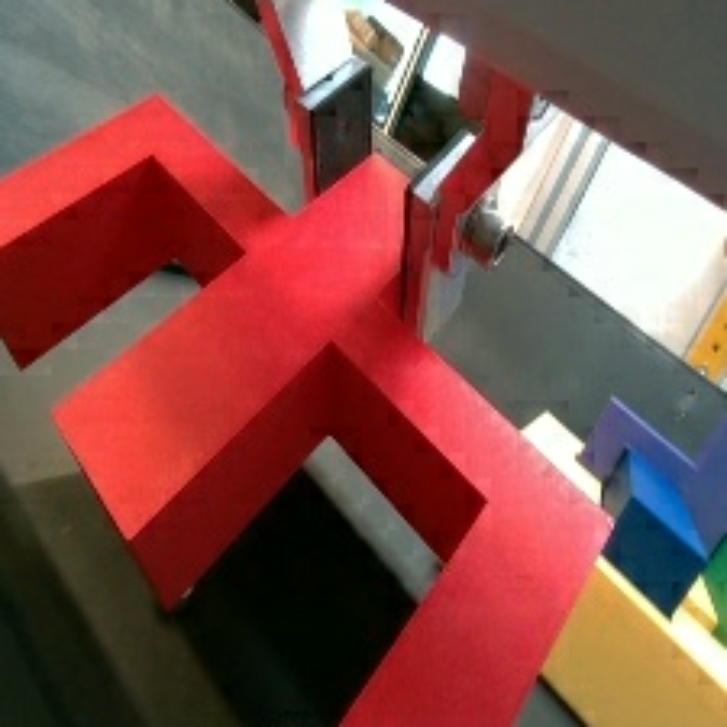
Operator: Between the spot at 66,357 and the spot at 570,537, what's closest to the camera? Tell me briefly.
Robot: The spot at 570,537 is closer to the camera.
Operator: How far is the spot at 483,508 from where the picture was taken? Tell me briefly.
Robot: It's roughly 10.1 centimetres from the lens.
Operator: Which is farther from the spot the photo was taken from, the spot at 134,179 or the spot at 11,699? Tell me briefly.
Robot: The spot at 134,179, it's more distant.
